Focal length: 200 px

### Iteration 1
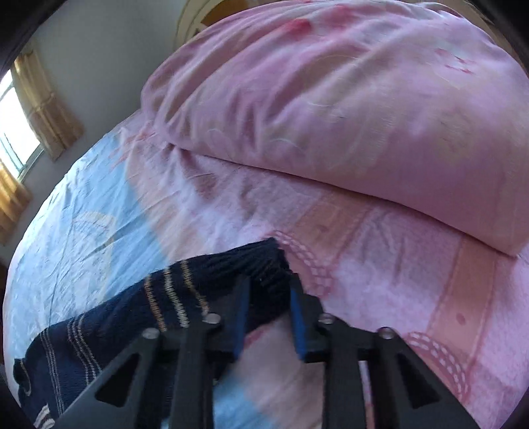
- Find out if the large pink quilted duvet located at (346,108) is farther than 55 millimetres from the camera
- yes
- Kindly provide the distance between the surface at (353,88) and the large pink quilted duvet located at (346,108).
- 16 millimetres
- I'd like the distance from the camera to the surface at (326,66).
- 98 millimetres
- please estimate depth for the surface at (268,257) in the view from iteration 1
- 125 millimetres

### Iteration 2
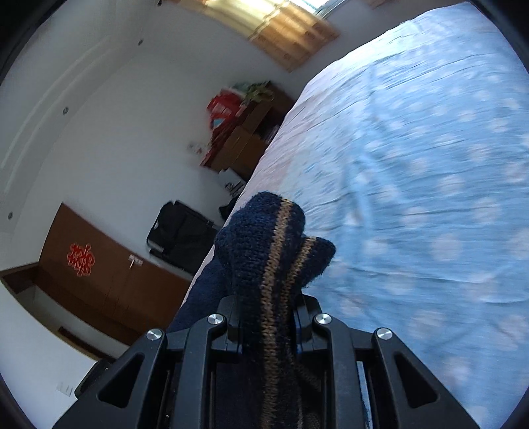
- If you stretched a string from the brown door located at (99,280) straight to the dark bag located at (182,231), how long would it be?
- 1027 millimetres
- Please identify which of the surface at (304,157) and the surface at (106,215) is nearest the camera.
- the surface at (304,157)
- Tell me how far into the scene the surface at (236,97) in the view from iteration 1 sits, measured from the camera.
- 137 millimetres
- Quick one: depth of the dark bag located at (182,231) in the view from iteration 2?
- 1816 millimetres
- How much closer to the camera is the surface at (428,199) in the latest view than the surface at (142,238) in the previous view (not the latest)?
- 35 millimetres
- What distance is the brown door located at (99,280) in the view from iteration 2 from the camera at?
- 1414 millimetres
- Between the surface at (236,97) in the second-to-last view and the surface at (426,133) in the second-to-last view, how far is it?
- 138 millimetres
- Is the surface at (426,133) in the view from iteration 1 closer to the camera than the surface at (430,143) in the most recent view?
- yes
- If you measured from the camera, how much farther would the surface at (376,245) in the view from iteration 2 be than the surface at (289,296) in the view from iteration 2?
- 100 millimetres
